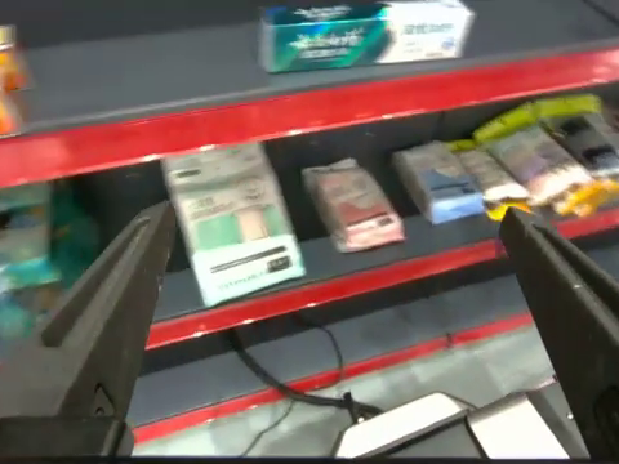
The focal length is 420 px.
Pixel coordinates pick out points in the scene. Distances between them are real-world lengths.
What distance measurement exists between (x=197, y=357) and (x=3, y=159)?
724 millimetres

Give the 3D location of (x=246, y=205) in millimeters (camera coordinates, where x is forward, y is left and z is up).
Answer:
(718, 106, 44)

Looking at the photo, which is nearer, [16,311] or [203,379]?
[16,311]

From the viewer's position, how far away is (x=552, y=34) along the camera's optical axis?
475 mm

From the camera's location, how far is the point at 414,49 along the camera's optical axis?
0.439 metres

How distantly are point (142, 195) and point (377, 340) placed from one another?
671 millimetres

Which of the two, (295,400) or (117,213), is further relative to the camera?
(295,400)

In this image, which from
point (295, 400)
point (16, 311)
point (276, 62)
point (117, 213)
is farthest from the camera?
point (295, 400)

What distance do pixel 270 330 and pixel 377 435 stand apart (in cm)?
35.3

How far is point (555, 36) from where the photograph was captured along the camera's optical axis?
47.3cm

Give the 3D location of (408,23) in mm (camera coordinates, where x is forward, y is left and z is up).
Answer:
(420, -98, 206)

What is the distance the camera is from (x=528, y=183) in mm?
886

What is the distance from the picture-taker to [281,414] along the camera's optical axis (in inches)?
43.21

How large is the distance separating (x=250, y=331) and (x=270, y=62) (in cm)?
76.9

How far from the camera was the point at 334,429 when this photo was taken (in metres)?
1.084

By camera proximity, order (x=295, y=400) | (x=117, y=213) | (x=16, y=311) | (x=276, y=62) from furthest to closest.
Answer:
1. (x=295, y=400)
2. (x=117, y=213)
3. (x=16, y=311)
4. (x=276, y=62)

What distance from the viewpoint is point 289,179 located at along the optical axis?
2.857 feet

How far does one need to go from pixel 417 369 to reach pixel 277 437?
0.418m

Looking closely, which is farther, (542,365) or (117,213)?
(542,365)

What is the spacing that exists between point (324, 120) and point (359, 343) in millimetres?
770

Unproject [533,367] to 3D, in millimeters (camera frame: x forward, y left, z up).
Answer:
(1207, -645, -393)

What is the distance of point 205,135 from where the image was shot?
0.405 m

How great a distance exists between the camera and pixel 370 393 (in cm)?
112.0
